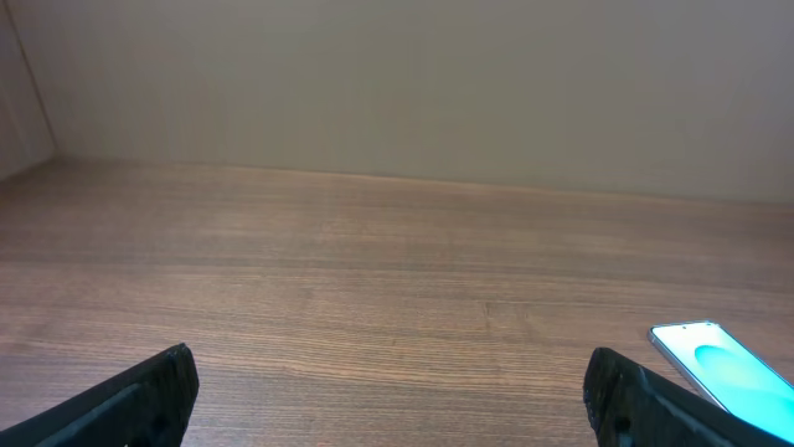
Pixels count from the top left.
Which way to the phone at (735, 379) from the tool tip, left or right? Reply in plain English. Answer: Relative to the gripper, the phone at (735, 379) is on the right.
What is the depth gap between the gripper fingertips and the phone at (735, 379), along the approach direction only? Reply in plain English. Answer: Projected onto the approach axis, the distance from the fingertips to the phone at (735, 379) comes to 15.3 cm.
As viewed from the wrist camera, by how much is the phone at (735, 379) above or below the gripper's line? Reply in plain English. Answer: To line the gripper up with the phone at (735, 379) in its own frame, it must move 17.0 cm down.
